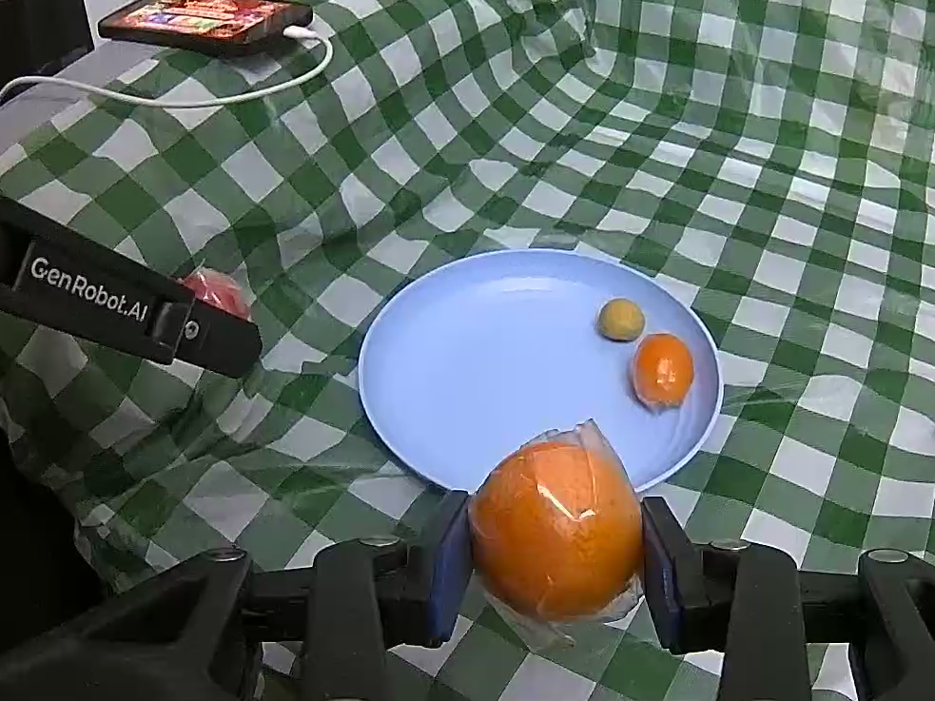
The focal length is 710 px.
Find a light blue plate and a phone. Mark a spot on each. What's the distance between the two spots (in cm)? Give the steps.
Light blue plate: at (492, 354), depth ≈ 42.1 cm
Phone: at (217, 23), depth ≈ 40.1 cm
Difference across the image ≈ 28.9 cm
Depth difference = 42.1 - 40.1 = 2.0 cm
Straight-line distance = √(difference across the image² + depth difference²) = √(28.9² + 2.0²) = 29.0 cm
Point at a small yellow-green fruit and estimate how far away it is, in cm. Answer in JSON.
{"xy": [623, 323], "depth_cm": 42.7}
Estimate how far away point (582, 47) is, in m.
0.672
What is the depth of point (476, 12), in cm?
57.1
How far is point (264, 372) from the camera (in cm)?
39.6
